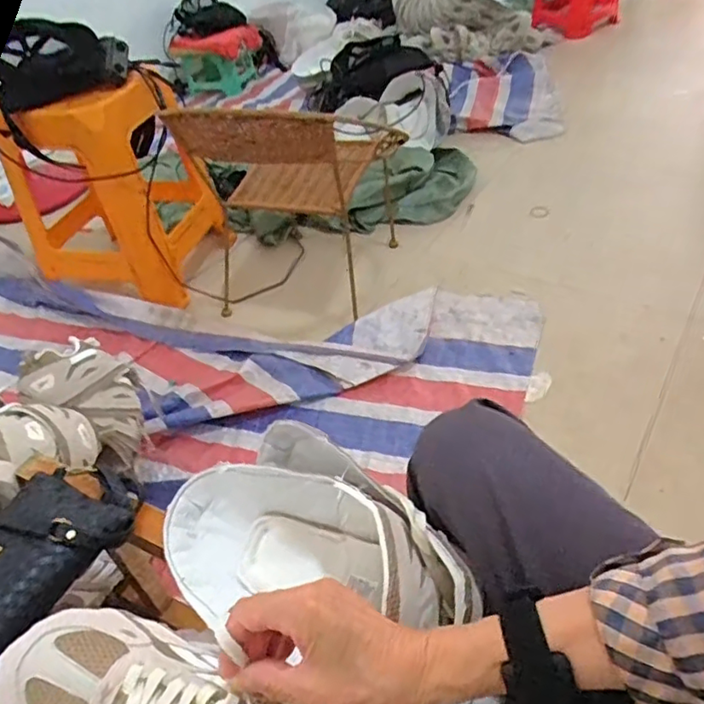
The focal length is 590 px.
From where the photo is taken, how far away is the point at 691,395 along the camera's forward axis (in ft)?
3.473

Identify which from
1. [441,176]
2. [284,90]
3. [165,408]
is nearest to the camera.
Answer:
[165,408]

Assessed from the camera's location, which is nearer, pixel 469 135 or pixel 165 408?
pixel 165 408

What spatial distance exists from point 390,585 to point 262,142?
759mm

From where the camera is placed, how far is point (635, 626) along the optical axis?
0.306 m

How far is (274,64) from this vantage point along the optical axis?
8.033ft

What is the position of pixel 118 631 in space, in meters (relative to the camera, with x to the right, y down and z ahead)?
(-0.161, 0.191, 0.404)

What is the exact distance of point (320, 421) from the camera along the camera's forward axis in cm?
109.1

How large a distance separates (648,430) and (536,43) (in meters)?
1.764

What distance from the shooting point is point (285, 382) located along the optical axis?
1.187 metres

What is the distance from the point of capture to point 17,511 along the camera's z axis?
0.558 meters

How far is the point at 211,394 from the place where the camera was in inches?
44.52

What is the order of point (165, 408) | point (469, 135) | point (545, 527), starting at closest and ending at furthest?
point (545, 527), point (165, 408), point (469, 135)

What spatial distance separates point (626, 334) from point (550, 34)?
60.19 inches

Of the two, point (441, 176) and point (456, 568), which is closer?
point (456, 568)

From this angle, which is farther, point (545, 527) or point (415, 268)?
point (415, 268)

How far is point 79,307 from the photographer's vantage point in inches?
53.57

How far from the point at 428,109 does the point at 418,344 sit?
86.5cm

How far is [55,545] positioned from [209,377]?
0.694 metres

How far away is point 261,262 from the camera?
1614 millimetres

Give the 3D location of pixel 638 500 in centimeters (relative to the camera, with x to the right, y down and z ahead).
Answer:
(45.1, 23.4, 95.0)

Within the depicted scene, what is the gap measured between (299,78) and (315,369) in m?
1.375

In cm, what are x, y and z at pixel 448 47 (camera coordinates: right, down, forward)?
(33.6, -106.0, 207.0)
